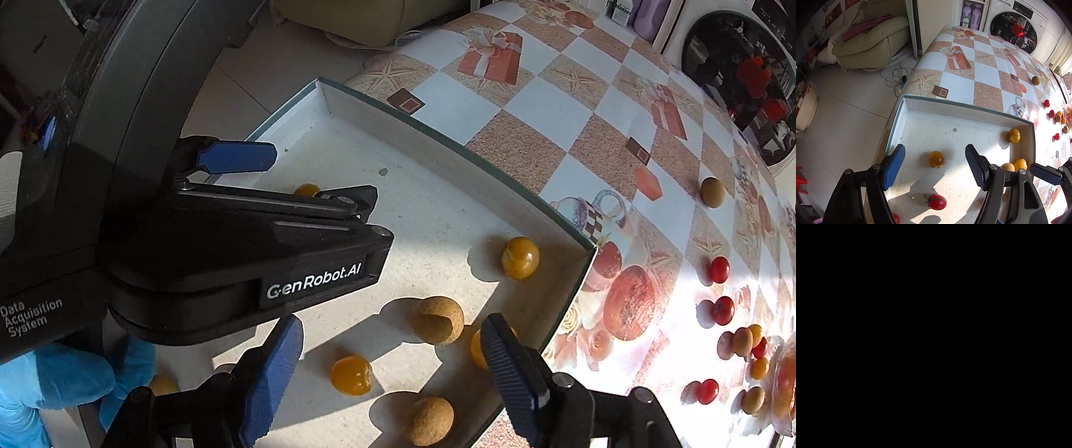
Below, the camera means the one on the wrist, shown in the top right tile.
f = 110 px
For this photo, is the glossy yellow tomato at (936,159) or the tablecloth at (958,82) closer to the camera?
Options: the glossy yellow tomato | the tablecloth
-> the glossy yellow tomato
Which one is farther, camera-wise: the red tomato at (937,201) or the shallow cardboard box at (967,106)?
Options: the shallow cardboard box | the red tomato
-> the shallow cardboard box
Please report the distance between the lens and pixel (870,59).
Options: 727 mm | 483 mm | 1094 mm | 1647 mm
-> 727 mm
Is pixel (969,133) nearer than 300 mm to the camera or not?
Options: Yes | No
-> Yes
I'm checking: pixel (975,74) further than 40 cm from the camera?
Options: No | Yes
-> No
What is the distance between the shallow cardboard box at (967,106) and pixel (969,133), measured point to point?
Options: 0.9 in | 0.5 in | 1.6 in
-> 1.6 in
